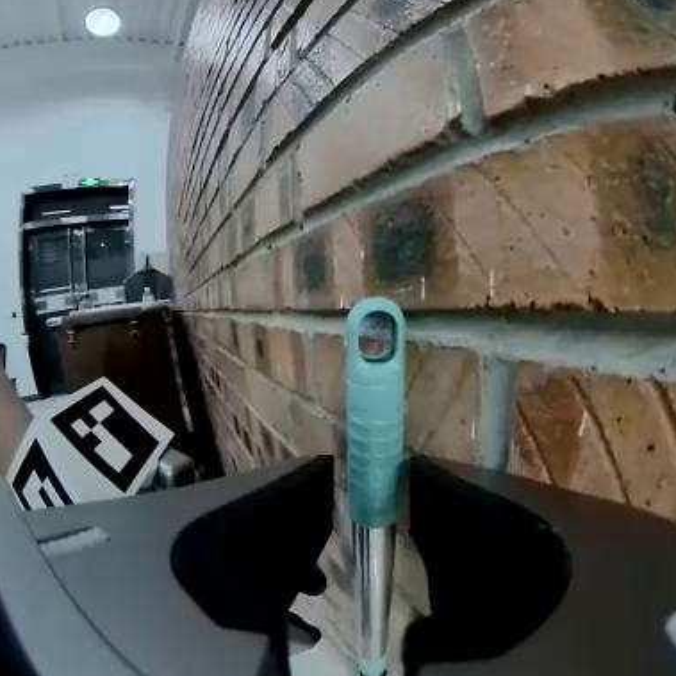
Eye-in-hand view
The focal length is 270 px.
Query: Can you estimate how wide the teal grip actually is? A rough figure will do.
Result: 2 cm
